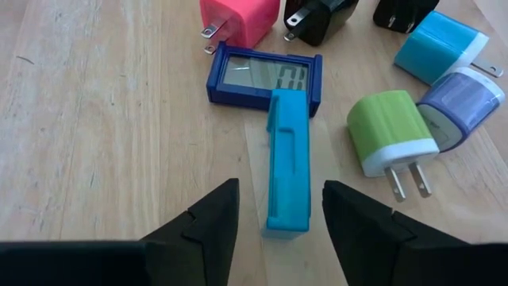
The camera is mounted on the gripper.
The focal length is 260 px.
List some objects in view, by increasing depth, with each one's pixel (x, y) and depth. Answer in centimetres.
- blue usb charger: [288, 216], 9.4 cm
- green usb charger: [390, 136], 11.4 cm
- purple usb charger: [459, 101], 12.2 cm
- blue usb charger: [440, 44], 14.0 cm
- pink usb charger: [240, 23], 14.1 cm
- dark blue digital clock: [241, 77], 14.5 cm

